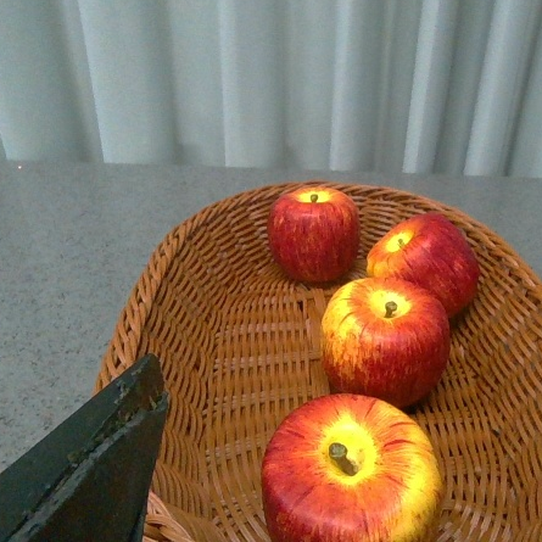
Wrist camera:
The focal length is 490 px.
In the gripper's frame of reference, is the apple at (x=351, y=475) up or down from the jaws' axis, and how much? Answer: down 8.6 cm
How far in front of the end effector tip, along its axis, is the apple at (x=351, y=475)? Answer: 3.4 cm
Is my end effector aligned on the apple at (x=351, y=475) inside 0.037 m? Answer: no
